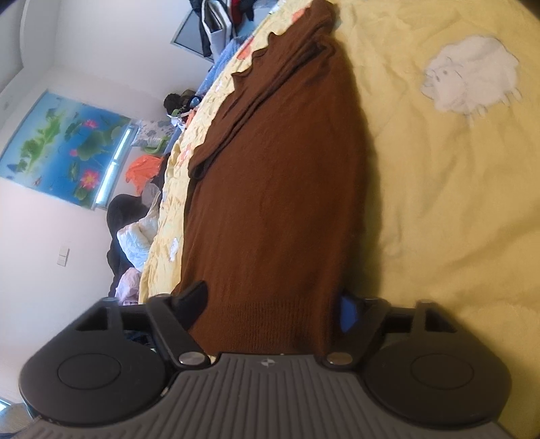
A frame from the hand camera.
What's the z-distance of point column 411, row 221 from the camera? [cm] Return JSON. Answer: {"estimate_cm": 11.9}
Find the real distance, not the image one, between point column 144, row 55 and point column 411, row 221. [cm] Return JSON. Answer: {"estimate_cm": 316.3}
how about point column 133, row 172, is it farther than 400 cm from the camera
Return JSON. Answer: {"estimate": false}
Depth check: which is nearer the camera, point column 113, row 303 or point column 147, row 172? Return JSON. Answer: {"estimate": "point column 113, row 303"}
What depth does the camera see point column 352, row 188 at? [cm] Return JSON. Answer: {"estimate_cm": 15.4}
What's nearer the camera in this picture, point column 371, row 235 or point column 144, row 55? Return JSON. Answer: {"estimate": "point column 371, row 235"}
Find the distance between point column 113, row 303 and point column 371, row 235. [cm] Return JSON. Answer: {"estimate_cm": 13.7}
